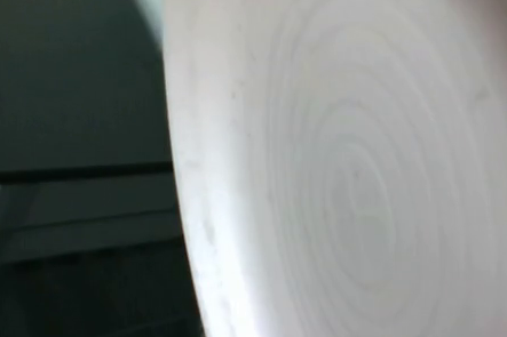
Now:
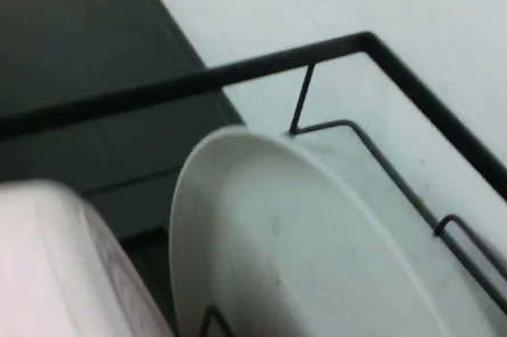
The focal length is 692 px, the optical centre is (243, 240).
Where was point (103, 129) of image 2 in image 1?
[137, 154]
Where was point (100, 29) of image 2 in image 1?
[133, 71]
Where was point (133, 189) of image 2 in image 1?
[160, 205]
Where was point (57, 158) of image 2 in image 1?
[106, 170]
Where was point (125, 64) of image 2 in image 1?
[151, 105]
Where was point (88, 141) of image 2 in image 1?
[127, 161]
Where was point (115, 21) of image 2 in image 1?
[143, 67]
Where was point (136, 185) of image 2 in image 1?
[163, 203]
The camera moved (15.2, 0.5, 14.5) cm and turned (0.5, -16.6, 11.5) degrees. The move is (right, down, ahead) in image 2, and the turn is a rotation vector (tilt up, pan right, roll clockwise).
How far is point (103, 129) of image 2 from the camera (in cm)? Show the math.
In image 1: (137, 154)
Lens distortion: small
With the camera's turn undone = (137, 154) rotated by (-0.5, 16.6, -11.5) degrees = (323, 163)
Parallax in x = 323 - 103 = 220 px
Pixels from centre = 323 - 243 = 80 px
Depth = (focal length × move right - pixels from centre × move ahead) / parallax = (692 × 15.2 - 80 × 14.5) / 220 = (10518.4 - 1160) / 220 = 9358.4 / 220 = 42.5 cm
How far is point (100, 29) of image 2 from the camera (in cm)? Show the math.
In image 1: (133, 71)
Lens distortion: small
With the camera's turn undone = (133, 71) rotated by (-0.5, 16.6, -11.5) degrees = (303, 84)
Parallax in x = 303 - 100 = 203 px
Pixels from centre = 303 - 243 = 60 px
Depth = (focal length × move right - pixels from centre × move ahead) / parallax = (692 × 15.2 - 60 × 14.5) / 203 = (10518.4 - 870) / 203 = 9648.4 / 203 = 47.5 cm
